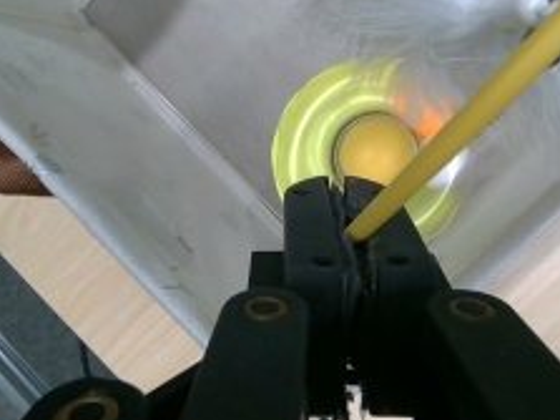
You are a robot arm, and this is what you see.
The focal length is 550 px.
Query: Give the pixel coordinates of the box.
Result: x=134, y=197
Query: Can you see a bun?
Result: no
